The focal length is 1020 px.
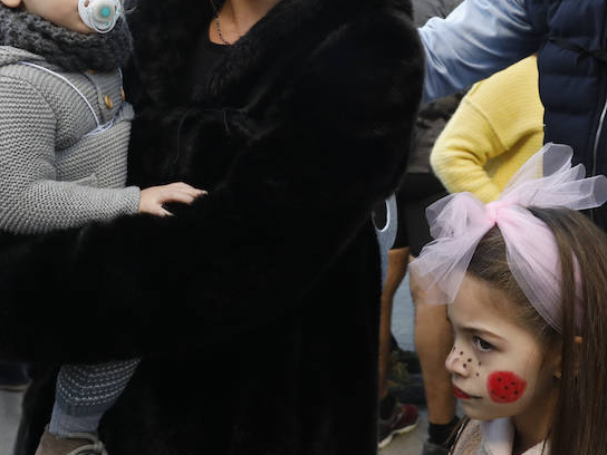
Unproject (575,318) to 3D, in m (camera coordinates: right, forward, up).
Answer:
(0.39, 1.44, -0.13)

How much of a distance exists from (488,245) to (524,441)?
326mm

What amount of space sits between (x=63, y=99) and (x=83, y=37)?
4.6 inches

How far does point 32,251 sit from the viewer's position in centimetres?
144

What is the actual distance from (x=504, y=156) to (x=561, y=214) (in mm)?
1786

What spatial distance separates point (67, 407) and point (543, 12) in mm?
1161

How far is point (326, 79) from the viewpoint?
1376 mm

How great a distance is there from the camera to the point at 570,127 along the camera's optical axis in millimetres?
1845

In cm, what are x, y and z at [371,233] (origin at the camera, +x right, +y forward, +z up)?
(11, 167, -1)

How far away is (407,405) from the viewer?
14.6 ft

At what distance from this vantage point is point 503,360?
149 cm

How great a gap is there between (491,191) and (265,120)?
1.78m

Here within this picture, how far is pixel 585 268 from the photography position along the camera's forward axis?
1.44 m

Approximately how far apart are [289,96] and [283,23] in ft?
0.43

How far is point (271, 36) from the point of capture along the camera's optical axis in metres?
1.45

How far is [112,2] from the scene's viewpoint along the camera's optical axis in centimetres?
160

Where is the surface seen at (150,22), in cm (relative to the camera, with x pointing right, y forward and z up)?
(-25, 167, 34)

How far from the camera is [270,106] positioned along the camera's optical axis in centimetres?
140
